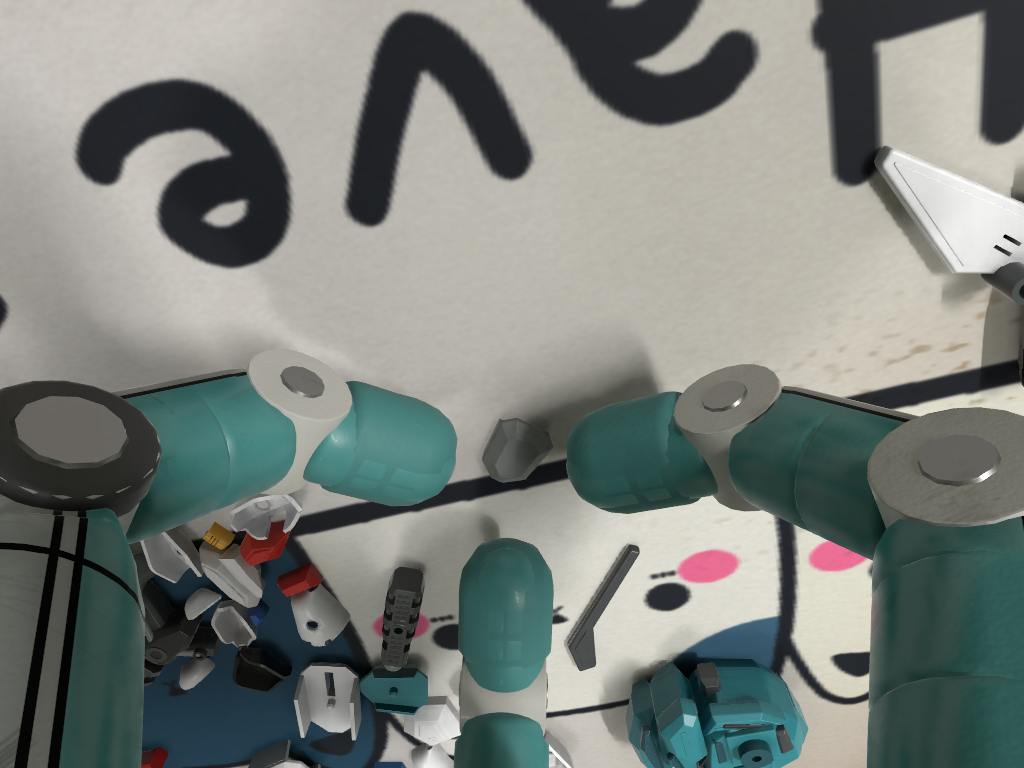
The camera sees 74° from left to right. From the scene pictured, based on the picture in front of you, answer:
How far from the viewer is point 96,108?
0.352 ft

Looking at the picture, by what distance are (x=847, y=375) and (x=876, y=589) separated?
70mm

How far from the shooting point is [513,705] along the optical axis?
127 mm

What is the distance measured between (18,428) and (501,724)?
93 mm

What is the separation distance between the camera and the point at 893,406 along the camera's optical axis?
133 mm

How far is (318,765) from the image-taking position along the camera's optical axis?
19.4cm

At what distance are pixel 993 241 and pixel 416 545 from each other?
0.406 ft

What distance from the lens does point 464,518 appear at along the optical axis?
0.487ft

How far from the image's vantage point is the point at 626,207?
4.49 inches

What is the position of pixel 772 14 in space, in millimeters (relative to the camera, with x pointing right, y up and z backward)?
(38, 54, -100)

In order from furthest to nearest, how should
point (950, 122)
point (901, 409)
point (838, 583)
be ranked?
1. point (838, 583)
2. point (901, 409)
3. point (950, 122)

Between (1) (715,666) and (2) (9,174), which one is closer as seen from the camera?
(2) (9,174)

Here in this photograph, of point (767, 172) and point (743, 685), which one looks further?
point (743, 685)

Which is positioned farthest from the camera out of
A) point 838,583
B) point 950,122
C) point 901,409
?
point 838,583

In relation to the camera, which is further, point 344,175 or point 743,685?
point 743,685

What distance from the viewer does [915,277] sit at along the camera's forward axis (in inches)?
4.70

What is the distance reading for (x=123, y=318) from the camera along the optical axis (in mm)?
125

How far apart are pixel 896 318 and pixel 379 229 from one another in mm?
94

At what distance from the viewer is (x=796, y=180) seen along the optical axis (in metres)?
0.111

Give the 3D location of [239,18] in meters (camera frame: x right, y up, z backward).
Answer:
(-0.040, 0.054, -0.101)

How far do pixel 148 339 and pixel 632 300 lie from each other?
0.090 metres

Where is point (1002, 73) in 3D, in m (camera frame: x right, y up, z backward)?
(0.074, 0.047, -0.103)
